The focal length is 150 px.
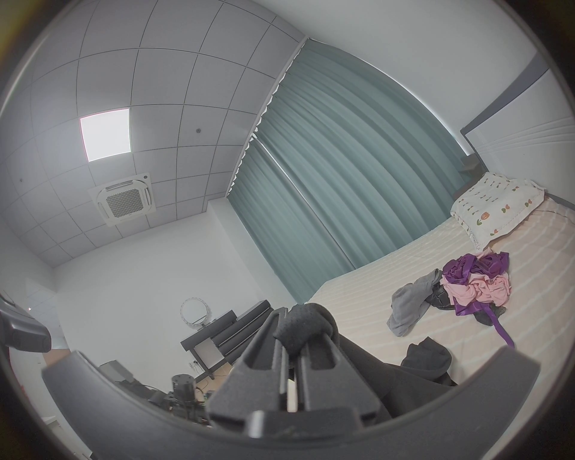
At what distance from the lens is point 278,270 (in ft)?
9.834

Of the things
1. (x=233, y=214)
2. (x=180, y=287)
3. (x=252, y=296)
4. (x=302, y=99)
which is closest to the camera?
(x=302, y=99)

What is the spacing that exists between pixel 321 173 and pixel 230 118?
1.518 metres

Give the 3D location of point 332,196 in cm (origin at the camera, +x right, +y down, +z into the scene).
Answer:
(55.0, -41.2, 179.7)

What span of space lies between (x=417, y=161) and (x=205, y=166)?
2885 millimetres

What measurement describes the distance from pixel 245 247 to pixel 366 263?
224.8 centimetres

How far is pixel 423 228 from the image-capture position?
48.10 inches

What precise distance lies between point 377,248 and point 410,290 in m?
1.271

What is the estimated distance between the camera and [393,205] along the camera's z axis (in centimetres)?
137.0

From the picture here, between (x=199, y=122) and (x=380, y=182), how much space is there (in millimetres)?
2287

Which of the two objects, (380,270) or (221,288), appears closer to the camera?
(380,270)

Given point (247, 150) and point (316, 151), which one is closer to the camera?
point (316, 151)

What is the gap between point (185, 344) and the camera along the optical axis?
1746 mm

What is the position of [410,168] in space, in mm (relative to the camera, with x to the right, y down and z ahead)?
(1158, -582, 1160)

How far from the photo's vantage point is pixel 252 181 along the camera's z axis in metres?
2.687

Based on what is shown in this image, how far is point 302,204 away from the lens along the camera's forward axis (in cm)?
213.5

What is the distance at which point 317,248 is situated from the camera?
2.182 m

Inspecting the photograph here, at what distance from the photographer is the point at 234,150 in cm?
243.0

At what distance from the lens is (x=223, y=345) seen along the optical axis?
2.011 meters

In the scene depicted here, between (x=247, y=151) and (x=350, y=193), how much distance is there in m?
1.944

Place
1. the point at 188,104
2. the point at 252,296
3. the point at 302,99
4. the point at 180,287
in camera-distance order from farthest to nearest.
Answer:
the point at 252,296, the point at 180,287, the point at 302,99, the point at 188,104

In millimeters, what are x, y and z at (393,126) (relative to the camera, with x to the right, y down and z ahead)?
(1010, -986, 1118)

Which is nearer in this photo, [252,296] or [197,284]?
[197,284]
